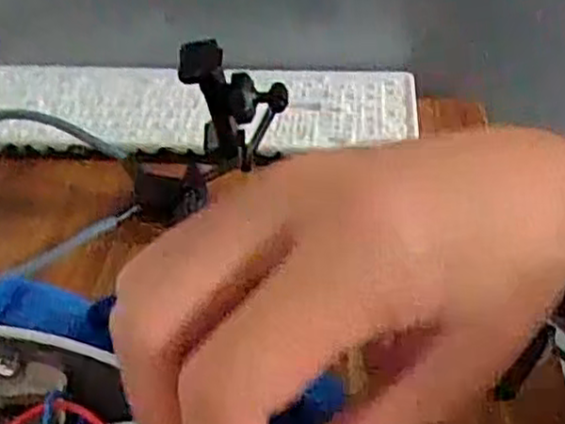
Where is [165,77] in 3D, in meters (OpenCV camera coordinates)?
(-0.124, -0.142, 0.775)

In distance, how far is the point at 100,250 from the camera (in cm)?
59.3

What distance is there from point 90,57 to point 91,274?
0.50 meters

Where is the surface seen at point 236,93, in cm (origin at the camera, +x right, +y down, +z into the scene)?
(-3.0, -7.7, 47.8)

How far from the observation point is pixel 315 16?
72.4 cm

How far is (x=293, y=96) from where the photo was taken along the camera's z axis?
731 millimetres

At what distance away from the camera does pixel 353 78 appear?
0.74 metres

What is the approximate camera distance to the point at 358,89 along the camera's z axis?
733 mm

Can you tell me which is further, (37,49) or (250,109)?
(37,49)

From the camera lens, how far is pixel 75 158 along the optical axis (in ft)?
2.30

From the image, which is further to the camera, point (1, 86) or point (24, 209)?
point (1, 86)

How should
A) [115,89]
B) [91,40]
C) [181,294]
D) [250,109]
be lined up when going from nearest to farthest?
[181,294] < [250,109] < [115,89] < [91,40]

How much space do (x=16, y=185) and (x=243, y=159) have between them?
0.838 ft

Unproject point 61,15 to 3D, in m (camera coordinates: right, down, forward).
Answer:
(-0.296, -0.263, 0.981)

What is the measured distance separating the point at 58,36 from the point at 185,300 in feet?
3.12

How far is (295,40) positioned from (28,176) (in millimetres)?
309

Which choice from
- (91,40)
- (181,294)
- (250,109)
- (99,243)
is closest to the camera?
(181,294)

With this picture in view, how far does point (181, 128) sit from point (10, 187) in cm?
16.8

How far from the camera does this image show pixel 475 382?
0.18 metres

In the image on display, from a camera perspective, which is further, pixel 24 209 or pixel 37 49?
pixel 37 49

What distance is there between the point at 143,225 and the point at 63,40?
55.0cm

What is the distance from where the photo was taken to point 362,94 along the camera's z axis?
728mm

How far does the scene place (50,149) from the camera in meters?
0.70
